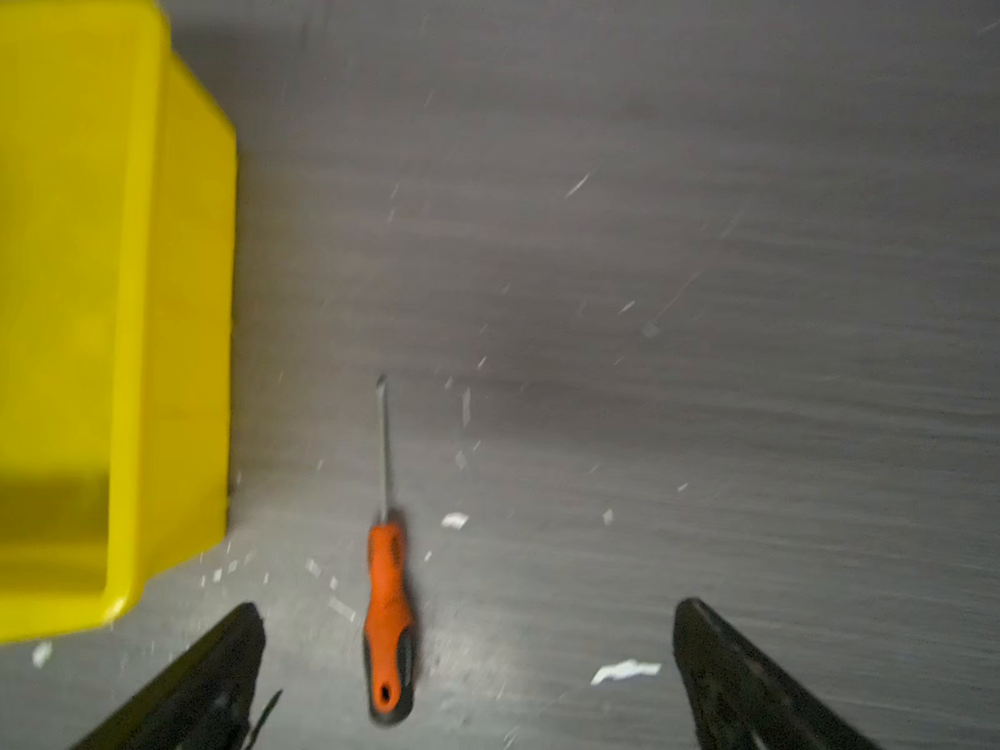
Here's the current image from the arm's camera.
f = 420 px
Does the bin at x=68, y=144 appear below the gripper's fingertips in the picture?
No.
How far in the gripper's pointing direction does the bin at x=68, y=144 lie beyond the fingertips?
Around 19.3cm to go.
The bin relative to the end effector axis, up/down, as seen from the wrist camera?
It's 9.1cm up.
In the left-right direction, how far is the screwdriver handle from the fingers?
Something like 4.9cm to the left.
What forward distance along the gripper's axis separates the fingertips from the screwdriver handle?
6.5cm more.
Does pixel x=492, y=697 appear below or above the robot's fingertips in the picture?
In the picture, pixel x=492, y=697 is below the robot's fingertips.
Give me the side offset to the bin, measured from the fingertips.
23.2cm to the left, approximately.
